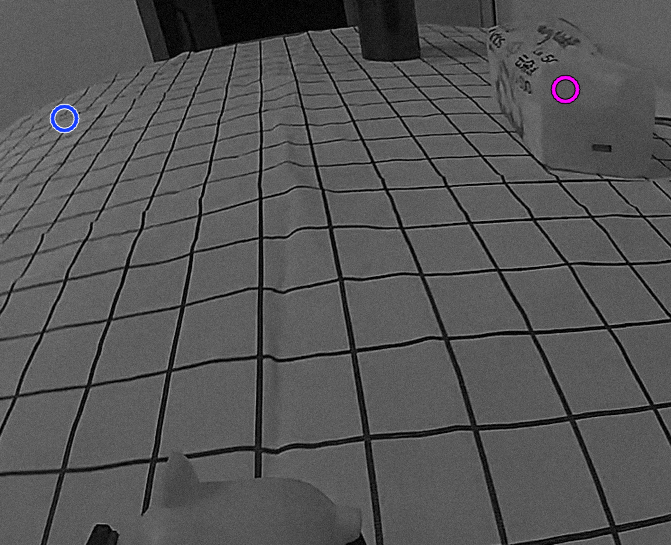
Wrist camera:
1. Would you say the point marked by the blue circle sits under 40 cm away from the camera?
No
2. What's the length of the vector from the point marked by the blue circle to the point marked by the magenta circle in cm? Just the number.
58.7
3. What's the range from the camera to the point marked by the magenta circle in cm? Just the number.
32.6
